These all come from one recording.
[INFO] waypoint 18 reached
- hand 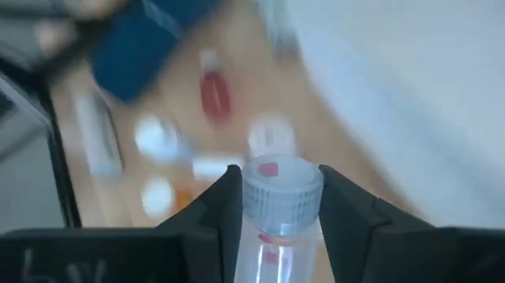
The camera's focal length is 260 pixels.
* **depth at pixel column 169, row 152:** 343 mm
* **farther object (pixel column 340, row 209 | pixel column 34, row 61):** Pixel column 34, row 61
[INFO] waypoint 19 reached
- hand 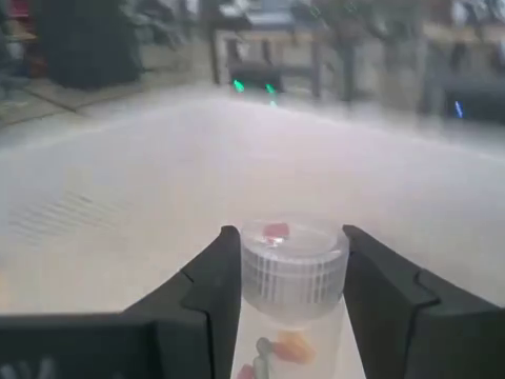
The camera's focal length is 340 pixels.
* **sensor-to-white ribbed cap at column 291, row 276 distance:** 86 mm
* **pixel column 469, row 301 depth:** 61 mm
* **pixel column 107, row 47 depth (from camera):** 3351 mm
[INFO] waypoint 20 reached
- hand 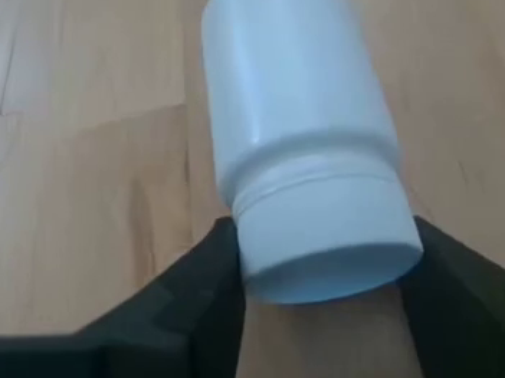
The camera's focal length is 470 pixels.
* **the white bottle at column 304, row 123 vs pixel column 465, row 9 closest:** The white bottle at column 304, row 123
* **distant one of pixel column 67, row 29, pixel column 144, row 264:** Pixel column 67, row 29
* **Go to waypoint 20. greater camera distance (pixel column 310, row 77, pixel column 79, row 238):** Pixel column 79, row 238
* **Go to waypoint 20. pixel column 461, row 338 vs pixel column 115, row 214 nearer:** Pixel column 461, row 338
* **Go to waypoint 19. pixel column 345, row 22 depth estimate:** 2750 mm
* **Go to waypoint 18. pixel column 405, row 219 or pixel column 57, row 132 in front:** Pixel column 405, row 219
